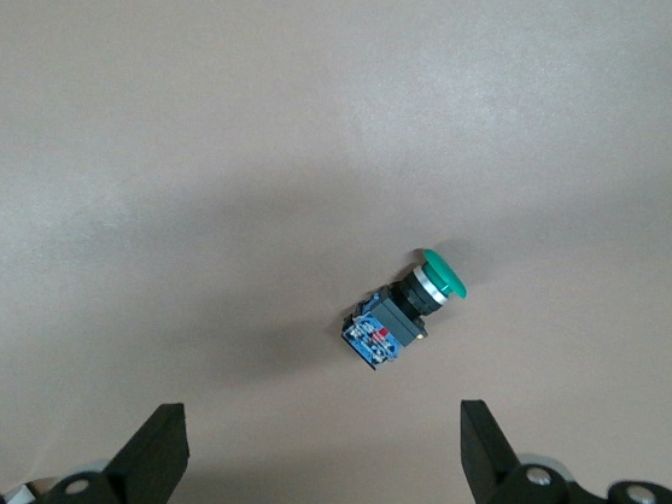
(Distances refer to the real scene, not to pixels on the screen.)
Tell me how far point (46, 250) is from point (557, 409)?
0.37m

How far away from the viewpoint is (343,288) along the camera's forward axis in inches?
12.49

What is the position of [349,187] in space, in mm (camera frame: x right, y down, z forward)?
(9, -42, 302)

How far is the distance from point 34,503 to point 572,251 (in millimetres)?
300

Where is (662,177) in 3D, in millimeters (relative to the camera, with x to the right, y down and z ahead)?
(208, -47, 286)

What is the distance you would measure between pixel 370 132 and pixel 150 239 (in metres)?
0.16

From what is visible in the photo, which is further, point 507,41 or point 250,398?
point 250,398

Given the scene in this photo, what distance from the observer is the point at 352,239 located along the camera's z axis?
0.31 metres

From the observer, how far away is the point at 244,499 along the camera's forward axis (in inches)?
14.08

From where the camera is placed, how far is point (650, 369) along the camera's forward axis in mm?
314

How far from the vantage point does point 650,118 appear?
0.28 m

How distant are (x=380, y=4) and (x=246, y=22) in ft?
0.27

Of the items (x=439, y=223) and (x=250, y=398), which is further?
(x=250, y=398)

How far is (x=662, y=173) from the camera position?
0.937 feet

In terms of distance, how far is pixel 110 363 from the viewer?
0.34 metres

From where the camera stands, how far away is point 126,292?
32.8 cm

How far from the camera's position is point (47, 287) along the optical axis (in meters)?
0.33

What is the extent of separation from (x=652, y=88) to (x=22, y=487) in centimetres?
51.9

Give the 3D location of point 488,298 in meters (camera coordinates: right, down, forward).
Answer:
(0.103, 0.031, 0.312)

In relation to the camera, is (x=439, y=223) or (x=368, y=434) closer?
(x=439, y=223)

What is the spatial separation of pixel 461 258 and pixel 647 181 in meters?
0.13
